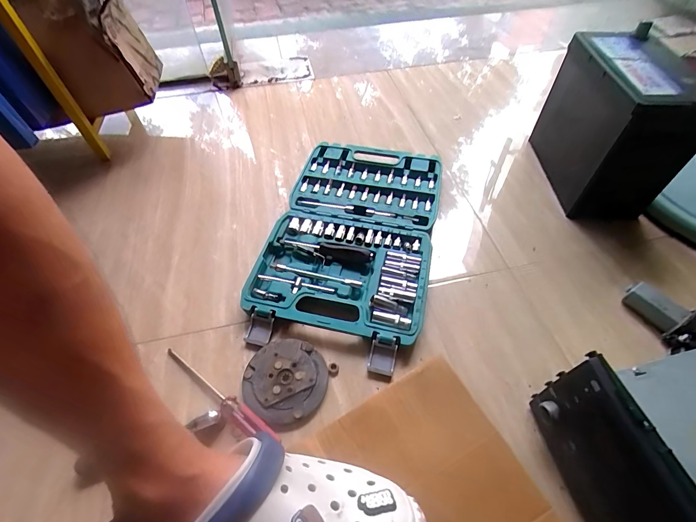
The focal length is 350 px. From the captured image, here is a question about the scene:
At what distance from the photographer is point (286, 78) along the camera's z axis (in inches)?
33.70

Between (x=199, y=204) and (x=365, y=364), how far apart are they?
42.1cm

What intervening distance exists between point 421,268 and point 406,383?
176mm

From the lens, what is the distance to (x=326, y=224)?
1.834ft

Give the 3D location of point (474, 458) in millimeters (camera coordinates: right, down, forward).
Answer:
(121, 189, 336)

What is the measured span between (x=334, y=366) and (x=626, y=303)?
1.372 feet

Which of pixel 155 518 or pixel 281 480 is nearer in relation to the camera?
pixel 155 518

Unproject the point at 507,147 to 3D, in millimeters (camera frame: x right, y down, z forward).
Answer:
(1028, -729, 2259)

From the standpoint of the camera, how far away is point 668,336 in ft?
1.486

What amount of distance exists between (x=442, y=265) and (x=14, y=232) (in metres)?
0.485

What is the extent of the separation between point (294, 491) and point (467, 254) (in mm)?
407

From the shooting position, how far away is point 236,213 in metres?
0.612

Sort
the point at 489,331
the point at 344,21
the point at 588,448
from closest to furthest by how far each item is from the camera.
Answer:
the point at 588,448, the point at 489,331, the point at 344,21

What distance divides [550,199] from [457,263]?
23.8 centimetres

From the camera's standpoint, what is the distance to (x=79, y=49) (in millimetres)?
578

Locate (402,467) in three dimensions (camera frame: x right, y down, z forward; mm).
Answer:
(54, 207, 352)

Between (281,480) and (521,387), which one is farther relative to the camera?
(521,387)

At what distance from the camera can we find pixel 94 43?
57.1 cm

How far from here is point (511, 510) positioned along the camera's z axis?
12.18 inches

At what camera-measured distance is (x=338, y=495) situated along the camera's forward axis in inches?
11.38

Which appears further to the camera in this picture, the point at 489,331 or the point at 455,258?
the point at 455,258

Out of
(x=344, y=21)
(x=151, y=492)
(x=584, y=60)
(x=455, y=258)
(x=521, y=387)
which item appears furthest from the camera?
(x=344, y=21)

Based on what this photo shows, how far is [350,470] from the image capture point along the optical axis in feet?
1.072
